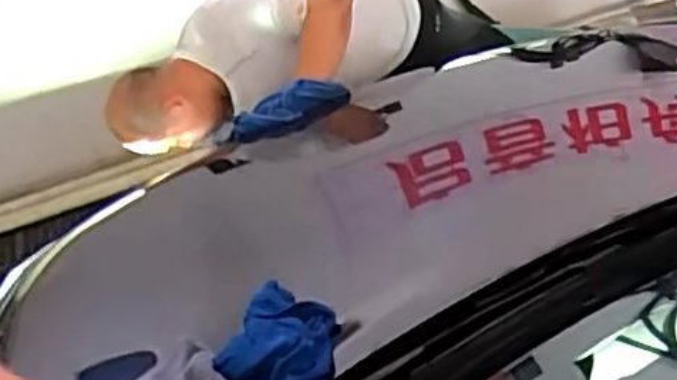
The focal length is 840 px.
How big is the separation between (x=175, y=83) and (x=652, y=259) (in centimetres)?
130.6

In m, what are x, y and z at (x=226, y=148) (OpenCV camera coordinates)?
(-0.213, -0.086, 1.767)

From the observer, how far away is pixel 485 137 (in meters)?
2.033

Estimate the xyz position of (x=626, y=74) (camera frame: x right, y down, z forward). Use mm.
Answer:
(753, -301, 2118)

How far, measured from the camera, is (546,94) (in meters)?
1.972

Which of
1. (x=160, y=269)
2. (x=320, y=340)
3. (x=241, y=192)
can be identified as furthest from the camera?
(x=160, y=269)

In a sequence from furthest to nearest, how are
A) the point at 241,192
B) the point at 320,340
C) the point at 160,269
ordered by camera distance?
the point at 160,269 > the point at 241,192 > the point at 320,340

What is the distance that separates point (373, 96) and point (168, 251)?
569 mm

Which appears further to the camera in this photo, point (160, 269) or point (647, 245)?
point (160, 269)

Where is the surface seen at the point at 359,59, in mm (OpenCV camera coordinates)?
(54, -332, 2156)

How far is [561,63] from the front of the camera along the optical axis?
194.9 centimetres

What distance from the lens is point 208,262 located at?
2.013 metres

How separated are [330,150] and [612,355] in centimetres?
68.8

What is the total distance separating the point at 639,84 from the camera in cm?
206.6

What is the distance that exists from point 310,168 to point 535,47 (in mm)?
574

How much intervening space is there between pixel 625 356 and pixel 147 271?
112.1 cm

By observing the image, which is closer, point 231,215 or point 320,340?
point 320,340

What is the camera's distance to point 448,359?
977 millimetres

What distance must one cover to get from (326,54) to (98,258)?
690 mm

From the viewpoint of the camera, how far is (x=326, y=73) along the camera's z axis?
194.2 centimetres

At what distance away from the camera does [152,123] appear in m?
1.875

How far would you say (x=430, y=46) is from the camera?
2216 mm
